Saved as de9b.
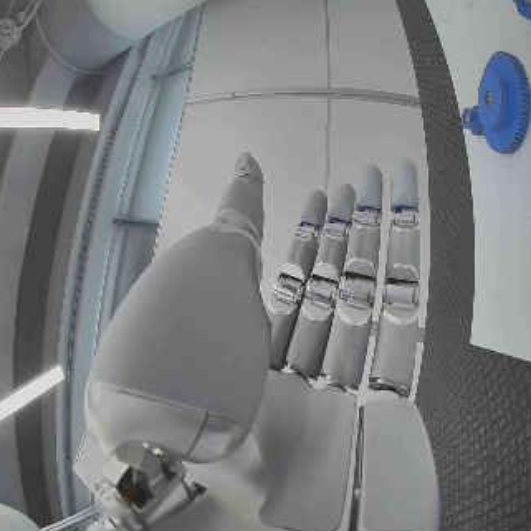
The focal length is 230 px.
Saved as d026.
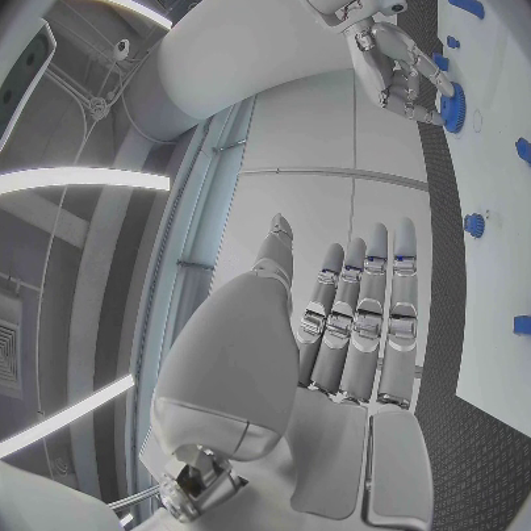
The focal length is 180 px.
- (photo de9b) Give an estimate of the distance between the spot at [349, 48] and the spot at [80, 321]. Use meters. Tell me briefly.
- Straight line: 2.35 m.
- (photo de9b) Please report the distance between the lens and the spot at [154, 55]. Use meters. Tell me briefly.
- Close to 1.49 m.
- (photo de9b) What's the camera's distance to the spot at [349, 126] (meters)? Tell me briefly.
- About 0.84 m.
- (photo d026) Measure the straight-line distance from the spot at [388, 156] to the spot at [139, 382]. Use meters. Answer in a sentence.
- It's about 2.62 m.
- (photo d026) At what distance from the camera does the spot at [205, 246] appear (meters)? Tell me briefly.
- 1.76 m, roughly.
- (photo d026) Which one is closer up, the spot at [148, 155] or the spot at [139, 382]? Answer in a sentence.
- The spot at [139, 382] sits closer.
